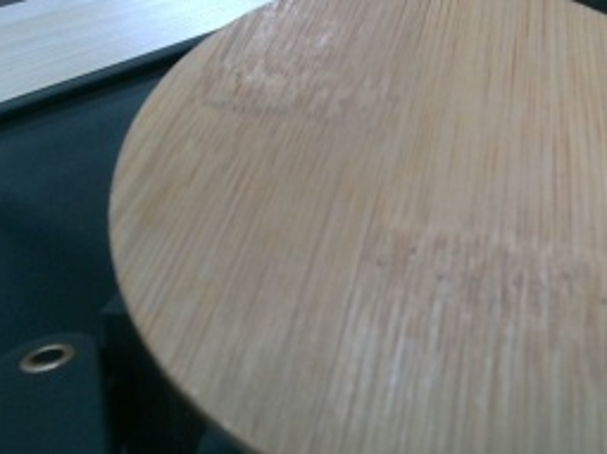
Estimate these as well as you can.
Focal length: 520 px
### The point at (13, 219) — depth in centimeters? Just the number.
21

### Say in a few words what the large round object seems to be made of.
Bamboo or wood

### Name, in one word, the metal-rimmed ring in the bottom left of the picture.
Eyelet

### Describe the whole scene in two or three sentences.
A round, flat, light brown disc with visible grain fills most of the view, seen close up. Beneath and beside it are dark surfaces, including a dark tab with a metal-rimmed hole. A pale, wood-patterned surface shows in the top left corner.

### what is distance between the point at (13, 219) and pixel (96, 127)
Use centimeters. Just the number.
5

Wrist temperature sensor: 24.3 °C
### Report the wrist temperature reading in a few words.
24.3 °C

